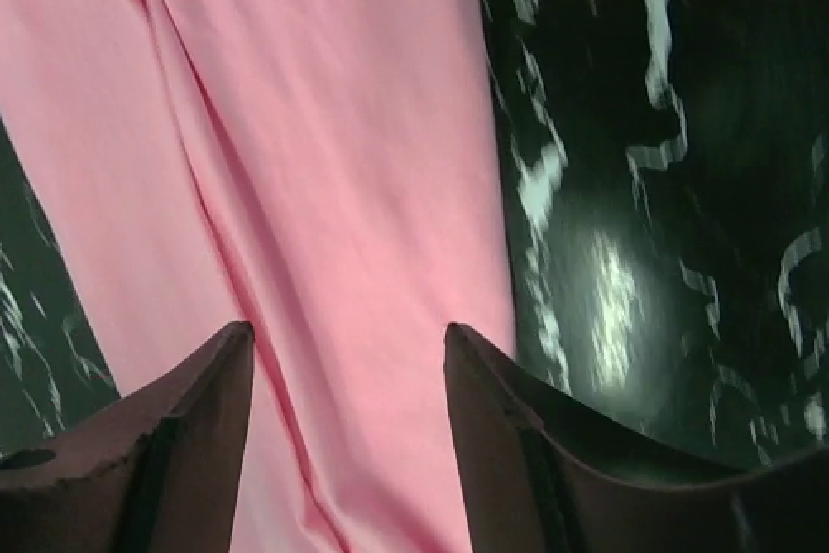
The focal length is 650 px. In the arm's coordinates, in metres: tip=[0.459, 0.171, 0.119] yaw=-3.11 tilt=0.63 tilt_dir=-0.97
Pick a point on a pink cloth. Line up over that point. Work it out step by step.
Pink cloth: at (227, 40)
Going straight down, the gripper lands at: (450, 218)
Offset right in the picture ≈ -0.086 m
Offset up in the picture ≈ 0.062 m
Picture right, in the arm's axes = (cos(yaw), sin(yaw)) = (cos(-3.11), sin(-3.11)) = (-1.000, -0.032)
Picture up, in the arm's axes = (-sin(yaw), cos(yaw)) = (0.032, -1.000)
Move = offset right × picture right + offset up × picture up = -0.086 × (-1.000, -0.032) + 0.062 × (0.032, -1.000) = (0.088, -0.059) m
Target = tip + move = (0.459, 0.171) + (0.088, -0.059) = (0.547, 0.112) m
Distance to move = √(0.088² + (-0.059)²) = 0.106 m
Lined up already (within 0.02 m)? 0.106 ≥ 0.02, so no
